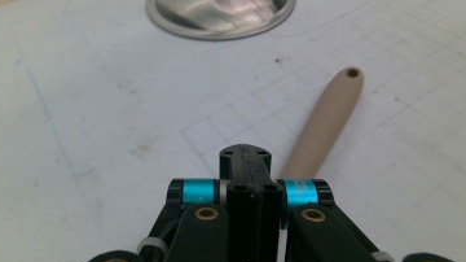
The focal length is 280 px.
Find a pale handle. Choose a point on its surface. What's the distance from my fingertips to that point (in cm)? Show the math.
Where the fingertips would meet: at (238, 174), depth: about 11.4 cm
Pale handle: at (337, 100), depth: about 18.1 cm
Forward = object depth - fingertip depth = 18.1 - 11.4 = 6.7 cm
Right of the fingertips: about 7.0 cm
Down from the fingertips: about -4.3 cm
Distance = sqrt(forward^2 + right^2 + down^2) = sqrt(6.7^2 + 7.0^2 + (-4.3)^2) = 10.6 cm
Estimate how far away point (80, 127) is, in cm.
19.3
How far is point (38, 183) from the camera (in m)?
0.168
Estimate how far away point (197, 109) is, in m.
0.197
